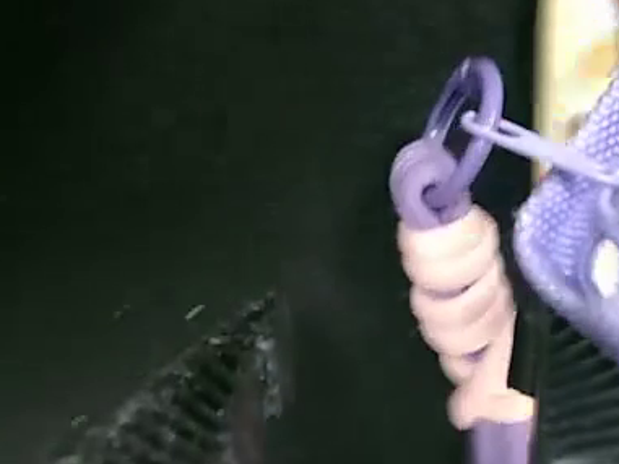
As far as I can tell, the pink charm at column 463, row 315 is 12.8 centimetres from the camera.
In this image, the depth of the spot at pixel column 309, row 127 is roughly 13.8 centimetres.
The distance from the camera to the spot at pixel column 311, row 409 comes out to 14.5 centimetres.
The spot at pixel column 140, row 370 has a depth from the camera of 14.0 centimetres.
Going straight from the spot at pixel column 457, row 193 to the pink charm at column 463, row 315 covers 2.2 centimetres.
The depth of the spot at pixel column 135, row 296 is 13.8 centimetres.
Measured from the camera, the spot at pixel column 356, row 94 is 13.8 centimetres away.
